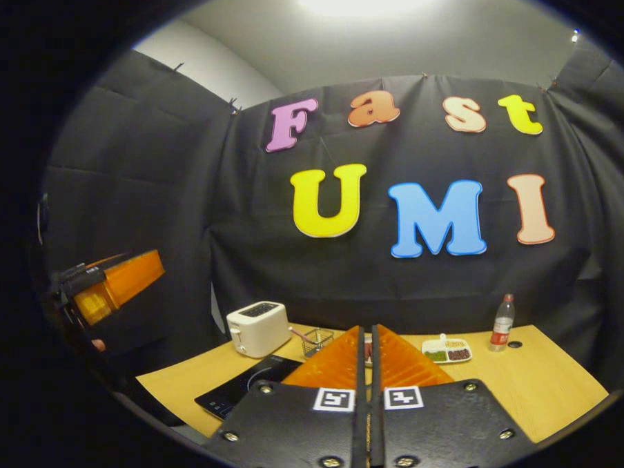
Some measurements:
Operator: From the camera, how far is the white toaster at (258, 328), in inches?
Robot: 24.0 inches
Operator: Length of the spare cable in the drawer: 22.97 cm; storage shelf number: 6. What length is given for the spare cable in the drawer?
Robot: The spare cable's length is given as 22.97 cm.
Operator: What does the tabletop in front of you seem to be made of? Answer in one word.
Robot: Wood
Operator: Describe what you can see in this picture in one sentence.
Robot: Beyond my orange gripper fingers is a table holding a white toaster, a black cooktop, a divided tray of small items and a bottle, with large colourful letters on the black backdrop behind it.
Operator: Could you estimate how far pixel (350, 176) is from the camera, in inches?
Robot: 34.1 inches
Operator: Estimate the camera's range to the bottle at (503, 322). Answer in inches.
Robot: 16.9 inches
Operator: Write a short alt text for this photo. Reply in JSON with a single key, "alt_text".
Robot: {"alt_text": "Fisheye view over a gripper towards a wooden-topped table with kitchen items, in front of a black curtain with colourful letters."}
